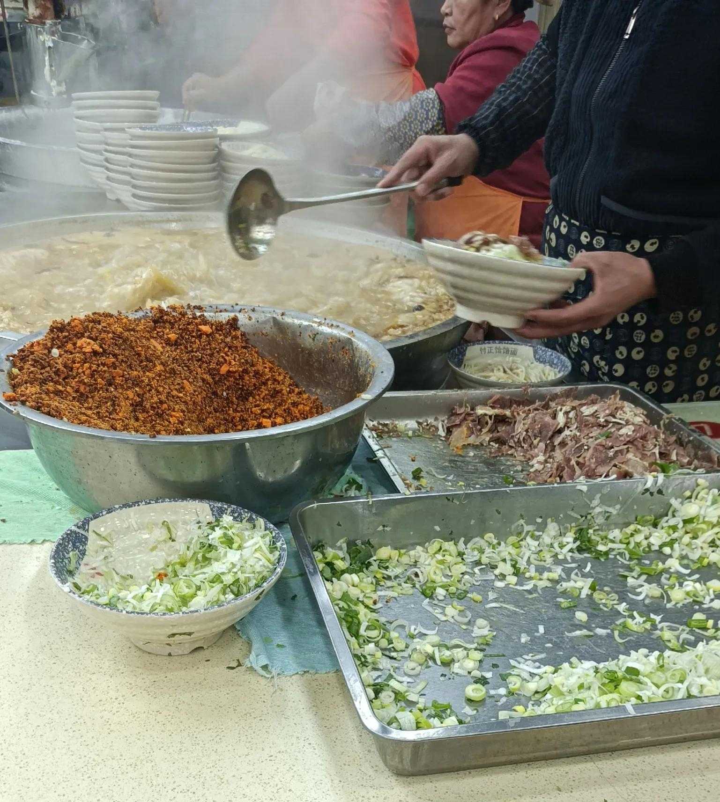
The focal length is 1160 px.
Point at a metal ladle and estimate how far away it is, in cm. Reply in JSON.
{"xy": [271, 204], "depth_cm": 138.9}
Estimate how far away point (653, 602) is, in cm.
105.0
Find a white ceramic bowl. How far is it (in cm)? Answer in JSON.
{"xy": [164, 623], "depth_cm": 91.2}
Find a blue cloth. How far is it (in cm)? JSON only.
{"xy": [296, 606], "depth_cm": 103.1}
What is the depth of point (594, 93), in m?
1.433
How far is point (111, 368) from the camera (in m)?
1.108
